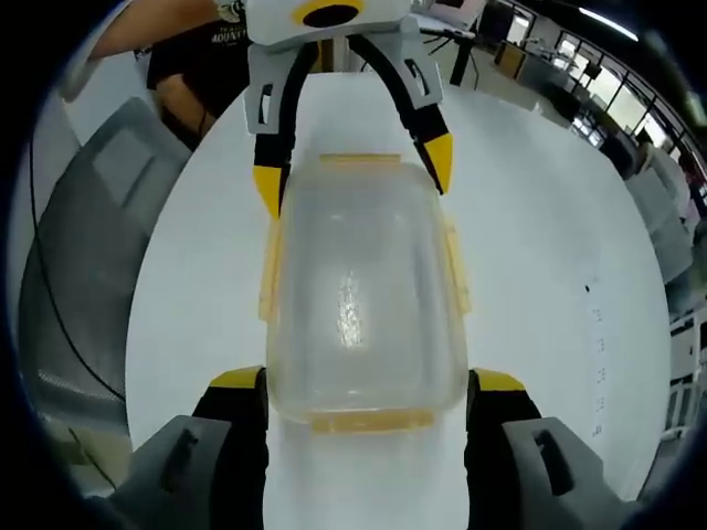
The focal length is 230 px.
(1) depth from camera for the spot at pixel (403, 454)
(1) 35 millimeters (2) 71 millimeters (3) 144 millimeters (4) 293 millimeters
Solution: (3) 144 millimeters
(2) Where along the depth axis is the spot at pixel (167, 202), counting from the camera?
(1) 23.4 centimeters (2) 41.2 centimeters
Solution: (1) 23.4 centimeters
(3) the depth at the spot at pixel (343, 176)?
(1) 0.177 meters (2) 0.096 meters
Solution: (1) 0.177 meters
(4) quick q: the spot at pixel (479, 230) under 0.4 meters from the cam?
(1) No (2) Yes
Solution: (2) Yes
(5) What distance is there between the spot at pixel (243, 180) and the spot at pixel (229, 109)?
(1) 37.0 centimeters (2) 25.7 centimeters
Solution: (2) 25.7 centimeters
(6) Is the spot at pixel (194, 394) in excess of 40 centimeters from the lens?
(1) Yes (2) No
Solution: (2) No
